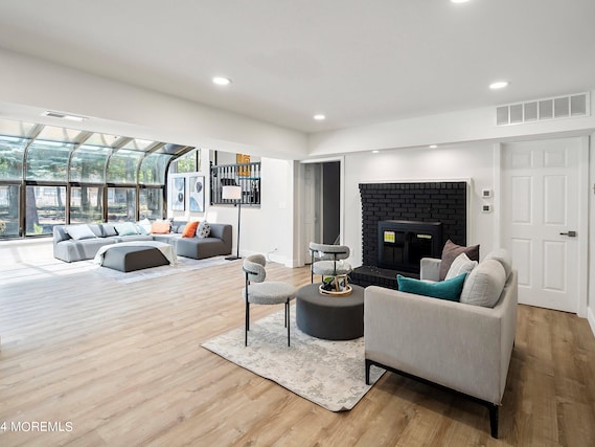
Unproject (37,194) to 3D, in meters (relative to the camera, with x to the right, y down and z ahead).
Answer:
(-5.77, -0.65, 7.51)

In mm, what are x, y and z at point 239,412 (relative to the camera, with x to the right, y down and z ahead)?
(-363, 1201, 2124)

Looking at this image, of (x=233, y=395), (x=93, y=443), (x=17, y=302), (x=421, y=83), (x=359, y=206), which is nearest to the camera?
(x=93, y=443)

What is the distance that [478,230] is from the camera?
453 centimetres

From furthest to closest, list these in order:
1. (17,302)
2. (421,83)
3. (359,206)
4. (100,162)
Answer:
(100,162)
(359,206)
(17,302)
(421,83)

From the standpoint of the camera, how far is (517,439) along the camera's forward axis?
1880 mm

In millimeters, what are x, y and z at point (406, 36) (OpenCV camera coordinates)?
(780, -1339, 2375)

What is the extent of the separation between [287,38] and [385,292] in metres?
1.95

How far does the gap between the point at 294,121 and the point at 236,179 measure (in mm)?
3344

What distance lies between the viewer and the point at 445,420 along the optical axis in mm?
2044

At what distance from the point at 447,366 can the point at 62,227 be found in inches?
317

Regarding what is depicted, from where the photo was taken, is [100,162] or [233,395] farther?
[100,162]

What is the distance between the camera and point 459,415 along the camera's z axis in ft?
6.86

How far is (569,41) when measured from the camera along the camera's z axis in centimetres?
241

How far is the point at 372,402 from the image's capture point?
2224 mm

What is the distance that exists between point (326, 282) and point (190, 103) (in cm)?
267

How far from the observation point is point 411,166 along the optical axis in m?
5.13

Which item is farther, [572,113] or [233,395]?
[572,113]

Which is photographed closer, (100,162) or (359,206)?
(359,206)

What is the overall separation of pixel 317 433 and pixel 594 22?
10.3 ft

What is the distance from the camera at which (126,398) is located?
2.28m

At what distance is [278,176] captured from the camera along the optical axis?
695 cm

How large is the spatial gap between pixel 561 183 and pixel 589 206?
0.39 metres
